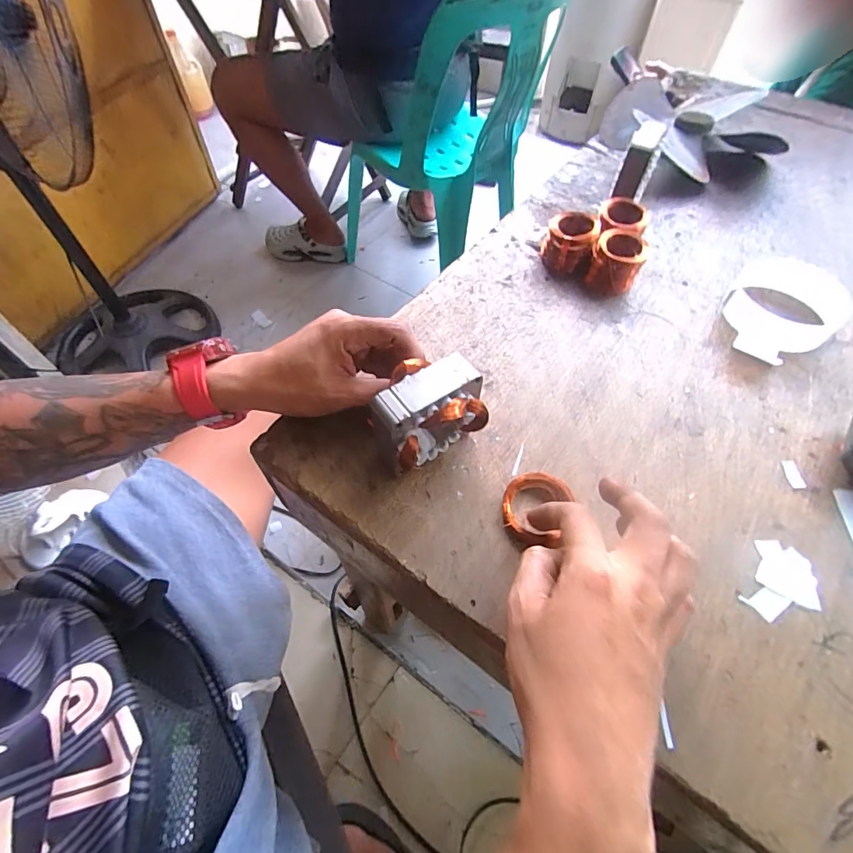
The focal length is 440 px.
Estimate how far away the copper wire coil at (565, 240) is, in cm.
46.0
